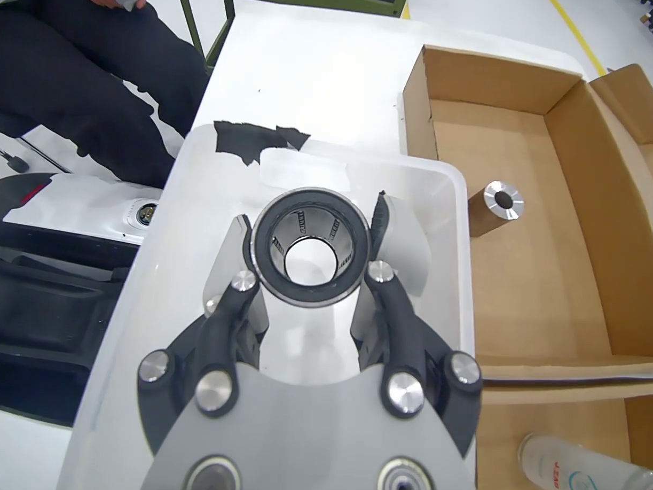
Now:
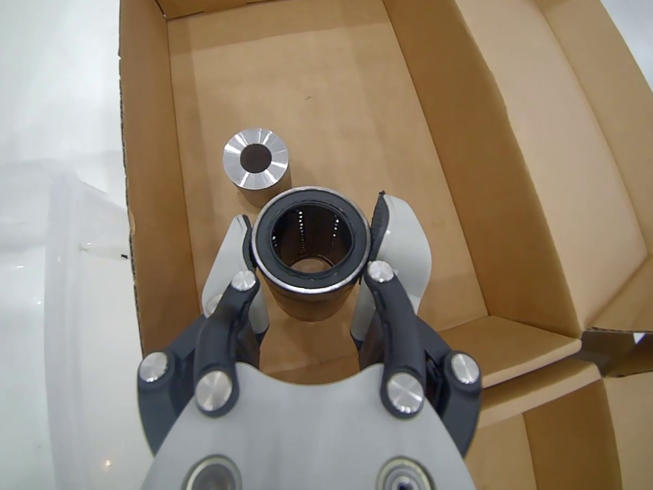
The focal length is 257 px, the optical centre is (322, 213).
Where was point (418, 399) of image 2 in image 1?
on the gripper
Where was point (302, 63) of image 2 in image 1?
[494, 148]
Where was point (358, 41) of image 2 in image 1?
[530, 145]
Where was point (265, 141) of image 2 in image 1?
[509, 192]
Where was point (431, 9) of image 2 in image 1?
[595, 141]
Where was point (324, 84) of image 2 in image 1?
[508, 166]
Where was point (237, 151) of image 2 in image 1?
[492, 193]
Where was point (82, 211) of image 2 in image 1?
hidden
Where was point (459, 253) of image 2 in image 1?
[596, 306]
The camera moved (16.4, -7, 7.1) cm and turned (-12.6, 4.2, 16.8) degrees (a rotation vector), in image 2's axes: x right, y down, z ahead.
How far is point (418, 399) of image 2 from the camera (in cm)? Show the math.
Same point in image 1: it moves with the camera, so can't triangulate
Estimated depth ≈ 5.4 cm
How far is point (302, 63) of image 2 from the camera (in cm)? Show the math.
Same point in image 1: (494, 148)
Lens distortion: too large to triangulate
Estimated depth ≈ 21.3 cm
